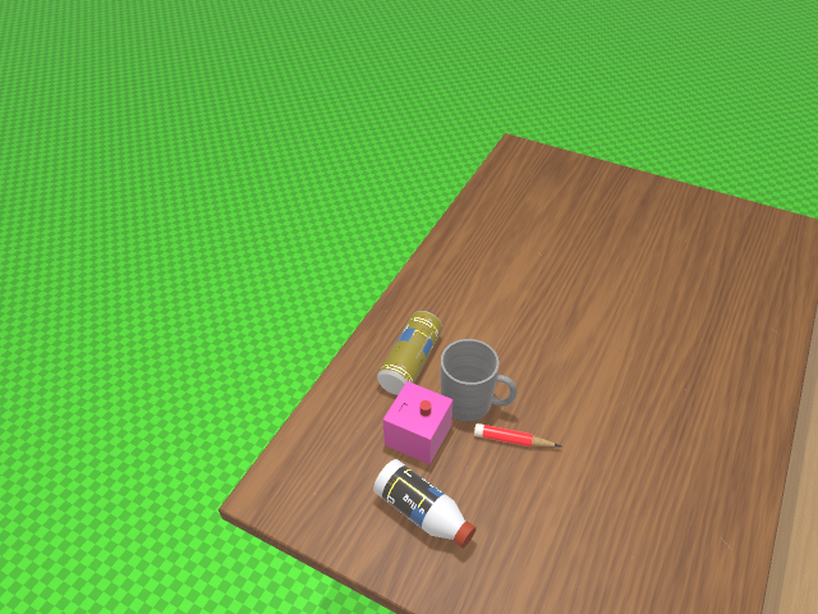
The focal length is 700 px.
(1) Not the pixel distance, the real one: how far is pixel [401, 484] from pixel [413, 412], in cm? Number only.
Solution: 10
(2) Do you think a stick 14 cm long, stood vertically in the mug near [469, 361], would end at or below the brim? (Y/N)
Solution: N
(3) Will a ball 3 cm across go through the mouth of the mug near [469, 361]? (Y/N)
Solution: Y
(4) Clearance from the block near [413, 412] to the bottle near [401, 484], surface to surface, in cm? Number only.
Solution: 3
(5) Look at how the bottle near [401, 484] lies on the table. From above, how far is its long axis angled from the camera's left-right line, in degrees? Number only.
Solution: 39
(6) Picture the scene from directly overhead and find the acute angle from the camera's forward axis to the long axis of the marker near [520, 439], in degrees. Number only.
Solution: 76
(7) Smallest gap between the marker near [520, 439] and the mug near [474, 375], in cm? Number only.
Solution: 1
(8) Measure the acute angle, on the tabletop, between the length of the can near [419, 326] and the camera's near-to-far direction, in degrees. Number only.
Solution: 24
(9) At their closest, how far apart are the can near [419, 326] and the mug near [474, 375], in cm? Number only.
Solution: 4
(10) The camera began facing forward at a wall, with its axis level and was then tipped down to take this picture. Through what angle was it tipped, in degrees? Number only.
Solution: 47
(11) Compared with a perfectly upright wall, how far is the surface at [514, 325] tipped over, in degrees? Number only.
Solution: 90
